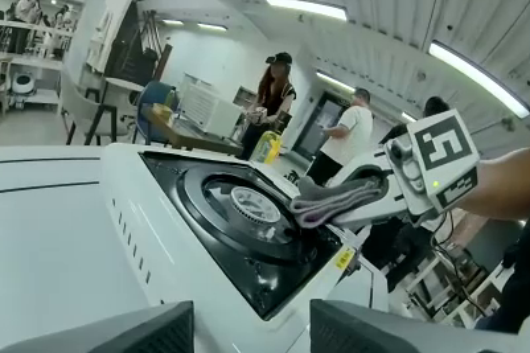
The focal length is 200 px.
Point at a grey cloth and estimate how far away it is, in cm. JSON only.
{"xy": [316, 205], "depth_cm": 24.5}
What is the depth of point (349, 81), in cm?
426.5
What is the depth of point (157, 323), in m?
0.069
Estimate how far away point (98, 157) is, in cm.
30.4
